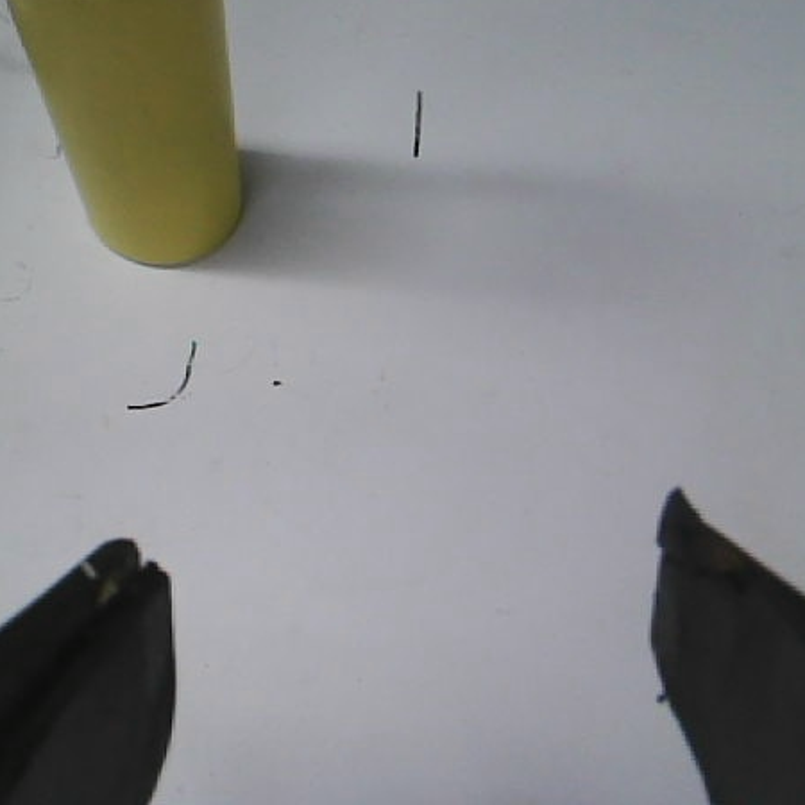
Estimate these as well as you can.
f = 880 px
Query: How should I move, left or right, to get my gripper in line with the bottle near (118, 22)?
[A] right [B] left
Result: B
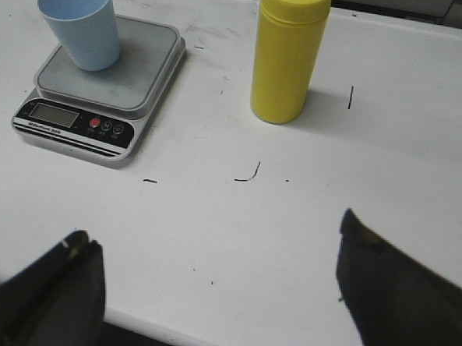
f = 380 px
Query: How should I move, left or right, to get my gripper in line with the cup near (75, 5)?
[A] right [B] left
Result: B
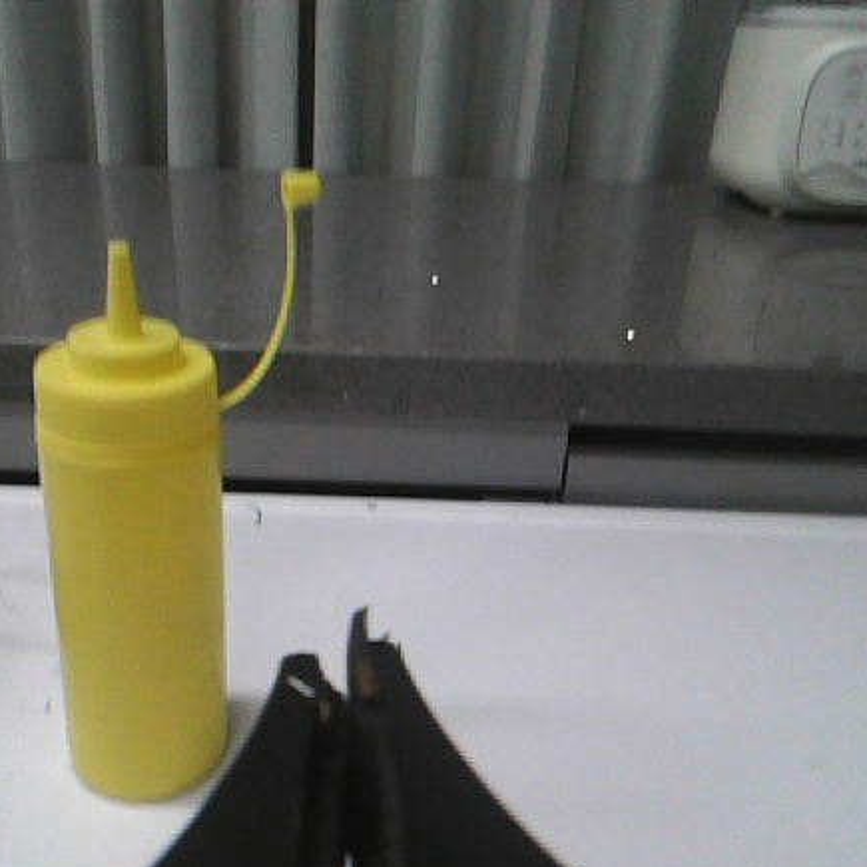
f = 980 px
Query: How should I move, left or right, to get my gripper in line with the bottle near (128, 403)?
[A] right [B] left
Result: B
